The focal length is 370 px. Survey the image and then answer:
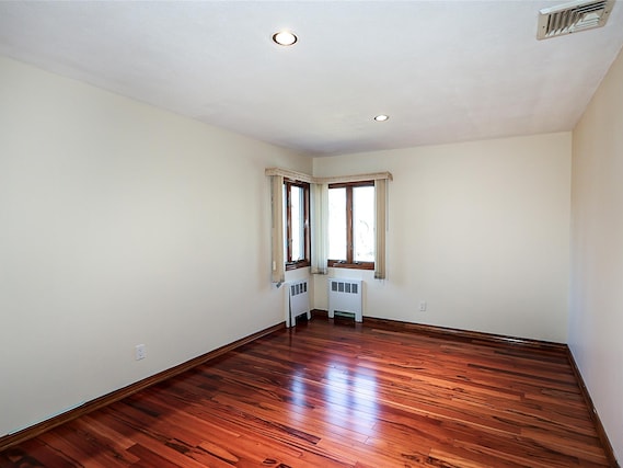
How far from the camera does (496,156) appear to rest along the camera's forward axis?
4.39 metres

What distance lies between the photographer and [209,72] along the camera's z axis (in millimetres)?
2454

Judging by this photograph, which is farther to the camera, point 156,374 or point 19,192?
point 156,374

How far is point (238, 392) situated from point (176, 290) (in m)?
1.10

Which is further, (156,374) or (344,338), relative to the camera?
(344,338)

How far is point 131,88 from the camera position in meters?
2.74

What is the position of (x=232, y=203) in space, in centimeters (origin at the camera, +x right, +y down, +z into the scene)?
(-89, -35, 412)

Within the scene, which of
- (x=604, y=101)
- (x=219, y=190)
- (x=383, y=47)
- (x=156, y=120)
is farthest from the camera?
(x=219, y=190)

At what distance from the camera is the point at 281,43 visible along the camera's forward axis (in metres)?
2.05

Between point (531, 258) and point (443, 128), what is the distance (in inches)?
71.9

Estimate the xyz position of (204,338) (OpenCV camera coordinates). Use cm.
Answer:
(-111, 108, 378)

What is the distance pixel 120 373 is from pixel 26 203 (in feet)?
4.93

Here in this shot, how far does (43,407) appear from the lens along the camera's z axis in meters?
2.48

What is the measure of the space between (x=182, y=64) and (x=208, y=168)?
60.5 inches

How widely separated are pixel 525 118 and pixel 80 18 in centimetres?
365

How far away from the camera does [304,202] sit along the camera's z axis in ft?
17.7

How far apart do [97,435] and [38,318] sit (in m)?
0.88

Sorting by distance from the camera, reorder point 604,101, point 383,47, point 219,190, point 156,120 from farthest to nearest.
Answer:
point 219,190, point 156,120, point 604,101, point 383,47

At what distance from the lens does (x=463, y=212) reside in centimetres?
461

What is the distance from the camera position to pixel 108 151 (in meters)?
2.84

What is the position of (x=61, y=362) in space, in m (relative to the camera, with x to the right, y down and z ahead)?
(-1.78, 0.91, 2.57)

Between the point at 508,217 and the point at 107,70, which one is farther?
the point at 508,217

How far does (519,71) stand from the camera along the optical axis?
8.09ft
